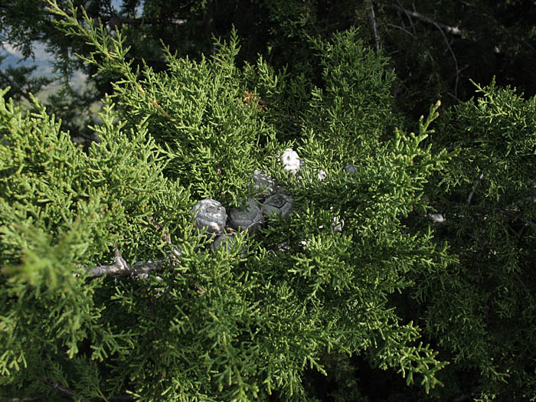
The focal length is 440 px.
[INFO] depth to the horizontal branch @ (430, 21): 54.8 centimetres
